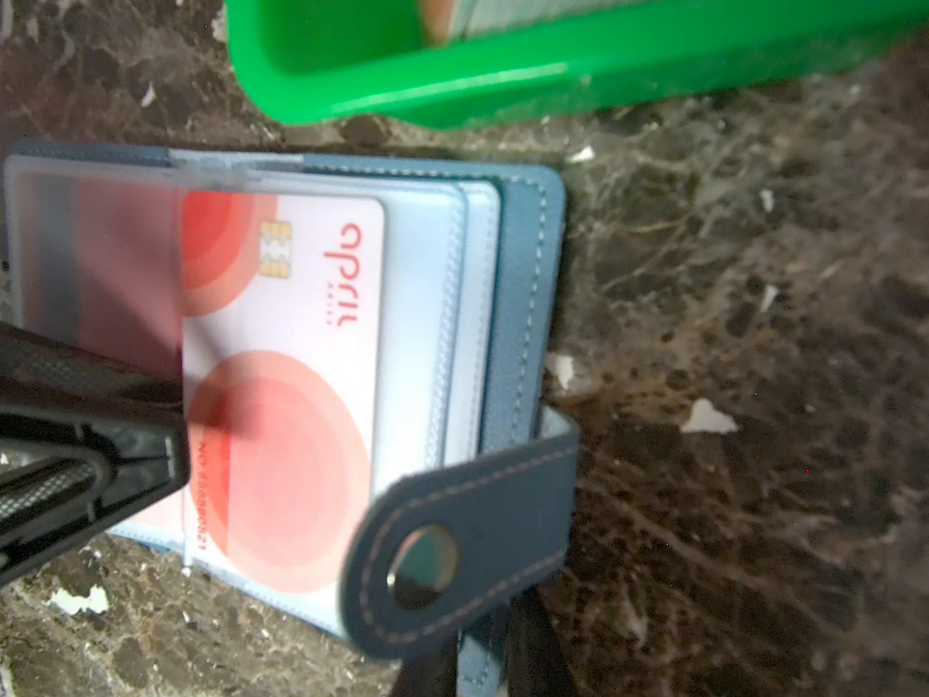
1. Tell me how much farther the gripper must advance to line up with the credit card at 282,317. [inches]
Roughly 1.2 in.
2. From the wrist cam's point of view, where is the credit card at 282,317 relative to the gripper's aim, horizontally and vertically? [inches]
Left: 1.8 in, then up: 1.8 in.
